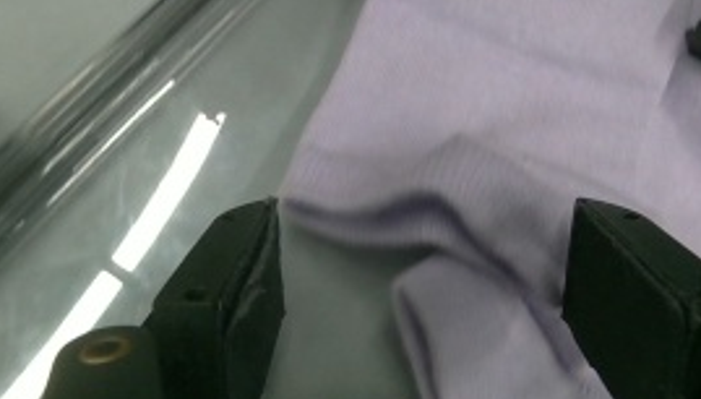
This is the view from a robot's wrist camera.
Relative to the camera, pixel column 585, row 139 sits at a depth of 0.130 m.
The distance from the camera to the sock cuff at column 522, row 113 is 0.128 m.
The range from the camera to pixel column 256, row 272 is 0.081 m.
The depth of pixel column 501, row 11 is 0.138 m.
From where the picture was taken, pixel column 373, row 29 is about 0.131 m away.
